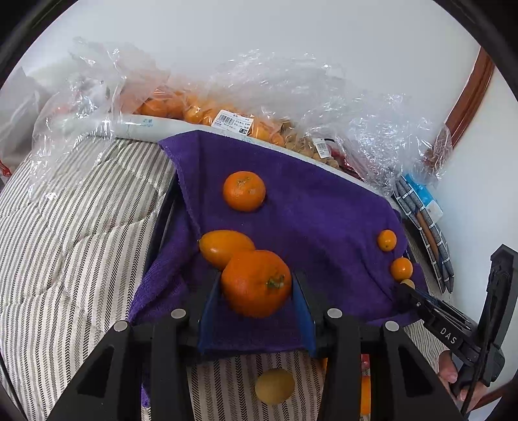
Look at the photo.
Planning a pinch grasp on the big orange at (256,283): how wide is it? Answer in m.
0.040
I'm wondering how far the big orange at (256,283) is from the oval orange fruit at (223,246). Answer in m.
0.044
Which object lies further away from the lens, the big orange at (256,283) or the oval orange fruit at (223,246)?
oval orange fruit
